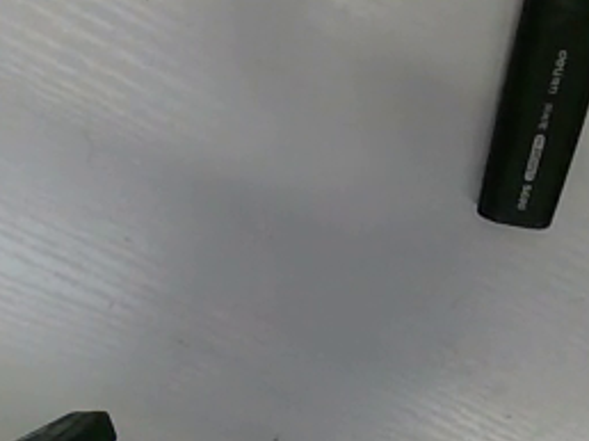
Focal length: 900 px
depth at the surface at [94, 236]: 28.2 cm
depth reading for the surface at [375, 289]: 28.8 cm
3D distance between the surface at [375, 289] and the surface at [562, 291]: 6.2 cm
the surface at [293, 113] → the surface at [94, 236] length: 7.1 cm
